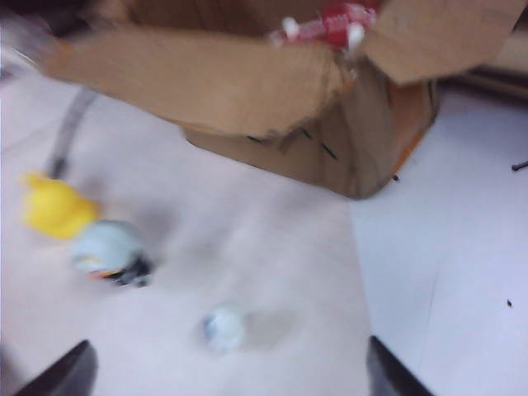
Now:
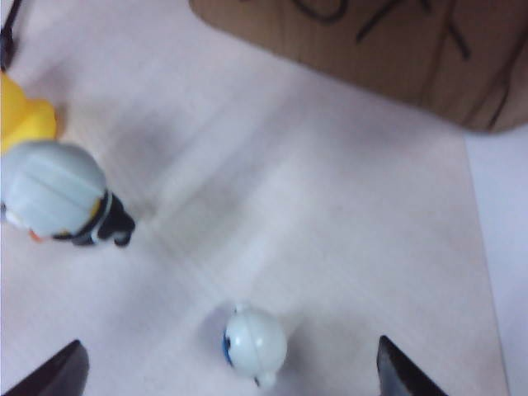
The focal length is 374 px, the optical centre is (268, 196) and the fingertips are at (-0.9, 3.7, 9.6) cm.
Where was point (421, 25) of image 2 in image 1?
[310, 145]
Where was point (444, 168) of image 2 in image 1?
[336, 220]
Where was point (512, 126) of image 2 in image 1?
[373, 193]
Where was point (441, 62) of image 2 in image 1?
[325, 163]
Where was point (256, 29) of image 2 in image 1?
[225, 148]
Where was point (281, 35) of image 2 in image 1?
[240, 152]
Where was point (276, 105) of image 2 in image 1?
[238, 191]
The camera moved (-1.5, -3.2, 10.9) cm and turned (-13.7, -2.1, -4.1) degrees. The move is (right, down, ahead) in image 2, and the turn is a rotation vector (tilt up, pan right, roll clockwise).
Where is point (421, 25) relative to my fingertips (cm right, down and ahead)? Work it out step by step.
Match in image 1: (310, 145)
Lens distortion: small
With the camera's turn undone = (310, 145) rotated by (13.7, 2.1, 4.1) degrees = (334, 52)
Parallax in x = 334 − 421 = -87 px
Pixels from centre = 334 − 268 = 66 px
Depth = (focal length × move right − pixels from centre × move ahead) / parallax = (374 × (-1.5) − 66 × 10.9) / (-87) = (-561 − 719.4) / (-87) = -1280.4 / (-87) = 14.7 cm
Right of the camera = (x − centre x) × depth / focal length = (421 − 268) × 14.7 / 374 = 6.0 cm
Down from the camera = (y − centre y) × depth / focal length = (25 − 196) × 14.7 / 374 = -6.7 cm
Offset = (right, down, depth) − fingertips = (6.0, -6.7, 14.7) − (-0.9, 3.7, 9.6) = (6.9, -10.4, 5.1) cm
If I closed now, would that point be between the fingertips? no
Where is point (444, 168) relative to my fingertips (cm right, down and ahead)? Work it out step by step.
Match in image 1: (336, 220)
Lens distortion: small
With the camera's turn undone = (336, 220) rotated by (13.7, 2.1, 4.1) degrees = (353, 135)
Parallax in x = 353 − 444 = -91 px
Pixels from centre = 353 − 268 = 85 px
Depth = (focal length × move right − pixels from centre × move ahead) / parallax = (374 × (-1.5) − 85 × 10.9) / (-91) = (-561 − 926.5) / (-91) = -1487.5 / (-91) = 16.3 cm
Right of the camera = (x − centre x) × depth / focal length = (444 − 268) × 16.3 / 374 = 7.7 cm
Down from the camera = (y − centre y) × depth / focal length = (168 − 196) × 16.3 / 374 = -1.2 cm
Offset = (right, down, depth) − fingertips = (7.7, -1.2, 16.3) − (-0.9, 3.7, 9.6) = (8.6, -4.9, 6.7) cm
If I closed now, would that point be between the fingertips? no
